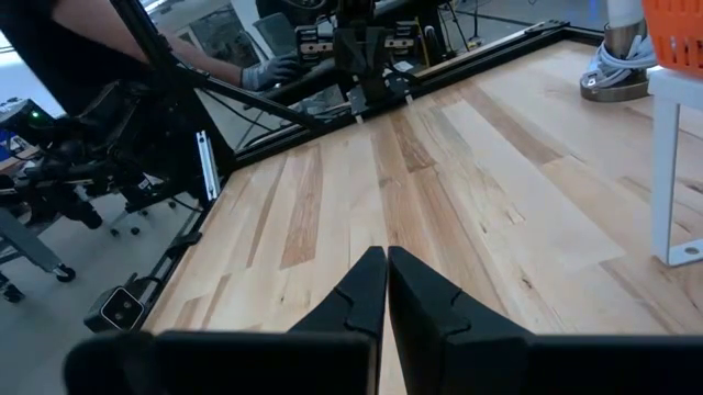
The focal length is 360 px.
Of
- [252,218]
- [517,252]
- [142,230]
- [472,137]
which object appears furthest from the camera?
[142,230]

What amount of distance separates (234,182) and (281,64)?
505 mm

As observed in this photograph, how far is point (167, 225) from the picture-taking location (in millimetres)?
3082

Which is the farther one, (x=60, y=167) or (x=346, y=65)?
(x=60, y=167)

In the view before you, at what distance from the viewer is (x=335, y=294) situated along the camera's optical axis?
7.3 centimetres

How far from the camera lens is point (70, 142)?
2.200ft

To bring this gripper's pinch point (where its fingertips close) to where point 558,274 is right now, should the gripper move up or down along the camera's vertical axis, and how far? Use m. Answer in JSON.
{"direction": "down", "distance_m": 0.039}

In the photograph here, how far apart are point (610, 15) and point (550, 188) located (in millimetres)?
237

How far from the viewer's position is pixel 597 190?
0.325 metres

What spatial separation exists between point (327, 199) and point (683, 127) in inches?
15.98

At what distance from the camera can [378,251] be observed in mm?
100

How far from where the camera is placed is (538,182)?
366 millimetres

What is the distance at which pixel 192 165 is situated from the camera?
835 mm

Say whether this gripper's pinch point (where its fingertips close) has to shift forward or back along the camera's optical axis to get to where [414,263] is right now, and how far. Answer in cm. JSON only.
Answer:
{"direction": "back", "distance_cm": 1.9}

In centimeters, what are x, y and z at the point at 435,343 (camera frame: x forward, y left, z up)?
(6.3, -1.5, -2.5)

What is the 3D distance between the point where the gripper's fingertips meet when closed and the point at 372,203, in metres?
0.349

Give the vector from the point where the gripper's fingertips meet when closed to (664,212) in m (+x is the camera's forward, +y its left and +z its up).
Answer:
(0.116, -0.189, 0.010)

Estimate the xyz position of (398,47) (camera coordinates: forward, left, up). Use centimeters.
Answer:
(55.4, -7.1, 23.8)

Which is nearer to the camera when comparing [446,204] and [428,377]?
[428,377]

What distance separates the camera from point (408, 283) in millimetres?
79

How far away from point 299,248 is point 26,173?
51.9 cm

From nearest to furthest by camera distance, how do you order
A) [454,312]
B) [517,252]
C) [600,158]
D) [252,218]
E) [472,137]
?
1. [454,312]
2. [517,252]
3. [600,158]
4. [472,137]
5. [252,218]

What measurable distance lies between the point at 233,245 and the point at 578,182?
0.434m

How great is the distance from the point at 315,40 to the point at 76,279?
3317mm

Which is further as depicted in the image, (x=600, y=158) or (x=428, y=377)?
(x=600, y=158)

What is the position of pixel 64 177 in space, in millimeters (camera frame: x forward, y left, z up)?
(622, 509, 40)

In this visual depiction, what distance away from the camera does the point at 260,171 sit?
0.732 m
